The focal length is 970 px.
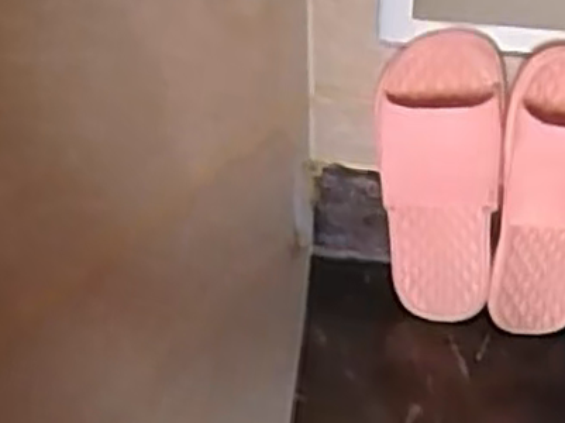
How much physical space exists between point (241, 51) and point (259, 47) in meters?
0.018

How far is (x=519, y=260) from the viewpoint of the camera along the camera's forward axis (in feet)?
2.754

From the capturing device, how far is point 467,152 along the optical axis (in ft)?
2.570

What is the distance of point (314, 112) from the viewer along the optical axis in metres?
0.848

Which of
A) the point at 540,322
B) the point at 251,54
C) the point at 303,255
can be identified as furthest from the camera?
the point at 303,255

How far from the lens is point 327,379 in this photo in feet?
2.771

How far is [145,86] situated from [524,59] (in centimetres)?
30.0

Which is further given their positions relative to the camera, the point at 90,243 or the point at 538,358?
the point at 538,358

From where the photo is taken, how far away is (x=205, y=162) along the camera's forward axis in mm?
776

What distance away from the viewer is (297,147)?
87.6 cm

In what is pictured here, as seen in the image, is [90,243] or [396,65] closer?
[90,243]

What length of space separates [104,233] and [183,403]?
28.2cm

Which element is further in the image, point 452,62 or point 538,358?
point 538,358

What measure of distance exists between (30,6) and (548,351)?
1.843 ft

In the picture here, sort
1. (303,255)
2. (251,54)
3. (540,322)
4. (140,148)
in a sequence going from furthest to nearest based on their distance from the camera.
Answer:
(303,255), (540,322), (251,54), (140,148)

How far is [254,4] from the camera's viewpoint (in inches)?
29.11

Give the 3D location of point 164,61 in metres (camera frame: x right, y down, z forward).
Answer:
(-0.082, -0.104, 0.671)

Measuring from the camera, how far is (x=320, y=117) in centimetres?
85.2

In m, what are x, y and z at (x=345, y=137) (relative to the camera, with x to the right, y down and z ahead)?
(0.056, -0.066, 0.866)

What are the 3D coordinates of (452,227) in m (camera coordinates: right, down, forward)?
(0.143, 0.013, 0.830)

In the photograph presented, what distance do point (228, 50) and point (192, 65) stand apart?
0.048m

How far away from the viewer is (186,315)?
2.780 ft

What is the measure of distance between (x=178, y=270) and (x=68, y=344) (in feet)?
0.406
